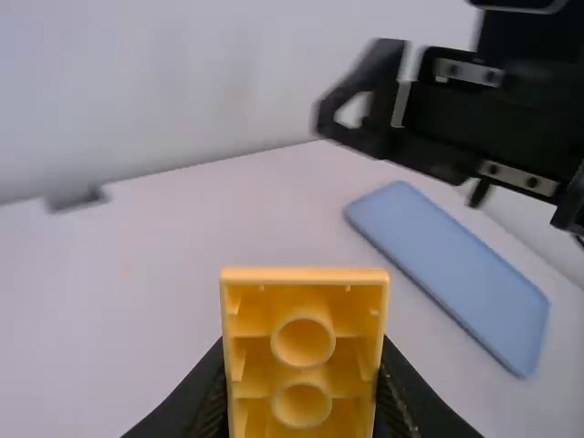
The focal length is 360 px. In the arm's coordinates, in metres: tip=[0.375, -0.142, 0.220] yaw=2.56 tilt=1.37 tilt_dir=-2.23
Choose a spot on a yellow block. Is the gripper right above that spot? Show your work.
Yellow block: pixel (303, 366)
Spot straight below the gripper: (301, 351)
Offset right in the image: about -0.005 m
Offset up in the image: about -0.012 m
Image right, in the arm's axes = (cos(yaw), sin(yaw)) = (cos(2.56), sin(2.56)) = (-0.836, 0.549)
Image up, in the arm's axes = (-sin(yaw), cos(yaw)) = (-0.549, -0.836)
Move = offset right * image right + offset up * image up = -0.005 * (-0.836, 0.549) + (-0.012) * (-0.549, -0.836) = (0.011, 0.007) m
Goal = tip + move = (0.375, -0.142) + (0.011, 0.007) = (0.386, -0.135) m
Length of the move = sqrt(0.011^2 + 0.007^2) = 0.013 m
Lined up (within 0.02 m)? 0.013 < 0.02, so yes
